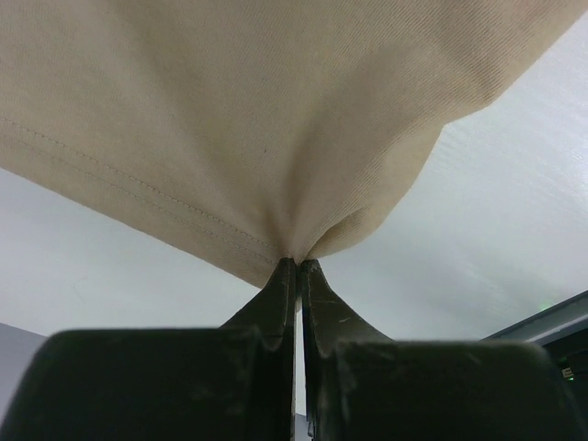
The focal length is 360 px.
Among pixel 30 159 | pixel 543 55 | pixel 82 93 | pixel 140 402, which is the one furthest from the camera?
pixel 30 159

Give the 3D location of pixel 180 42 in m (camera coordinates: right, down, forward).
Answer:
(-0.037, -0.055, 0.111)

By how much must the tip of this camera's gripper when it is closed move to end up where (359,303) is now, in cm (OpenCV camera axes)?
(3.4, 2.8, 5.6)

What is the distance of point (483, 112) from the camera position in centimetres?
11.5

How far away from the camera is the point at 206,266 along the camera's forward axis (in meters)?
0.199

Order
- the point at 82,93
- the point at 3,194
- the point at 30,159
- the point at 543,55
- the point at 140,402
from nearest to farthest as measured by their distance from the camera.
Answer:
1. the point at 140,402
2. the point at 543,55
3. the point at 82,93
4. the point at 30,159
5. the point at 3,194

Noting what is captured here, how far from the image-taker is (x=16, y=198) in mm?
180

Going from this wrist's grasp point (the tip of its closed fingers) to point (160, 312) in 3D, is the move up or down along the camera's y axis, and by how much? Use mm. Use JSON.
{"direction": "down", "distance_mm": 45}

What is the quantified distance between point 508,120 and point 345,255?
3.57 inches

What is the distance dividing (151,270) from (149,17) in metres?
0.144

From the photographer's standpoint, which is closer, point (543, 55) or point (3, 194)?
point (543, 55)

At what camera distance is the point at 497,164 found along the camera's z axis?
12.8 cm

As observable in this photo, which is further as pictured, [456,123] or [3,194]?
[3,194]

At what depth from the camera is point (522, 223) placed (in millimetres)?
146

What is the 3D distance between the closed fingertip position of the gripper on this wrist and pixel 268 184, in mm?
37

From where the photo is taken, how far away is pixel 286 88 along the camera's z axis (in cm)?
11.7

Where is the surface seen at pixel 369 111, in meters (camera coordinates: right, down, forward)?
(0.023, -0.035, 0.115)

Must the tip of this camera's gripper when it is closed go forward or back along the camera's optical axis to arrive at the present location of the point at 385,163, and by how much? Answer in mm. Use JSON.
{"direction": "back", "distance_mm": 27}

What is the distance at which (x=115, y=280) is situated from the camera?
225 millimetres

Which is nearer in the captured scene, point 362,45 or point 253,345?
point 253,345

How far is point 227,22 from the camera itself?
4.13 inches

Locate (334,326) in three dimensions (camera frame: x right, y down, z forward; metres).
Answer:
(0.008, 0.023, 0.079)

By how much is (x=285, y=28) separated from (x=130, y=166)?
8.5cm

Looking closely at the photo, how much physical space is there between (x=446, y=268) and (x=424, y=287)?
1.8 centimetres

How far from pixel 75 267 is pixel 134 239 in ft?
0.203

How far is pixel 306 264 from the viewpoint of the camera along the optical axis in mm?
134

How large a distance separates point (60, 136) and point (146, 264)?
0.088m
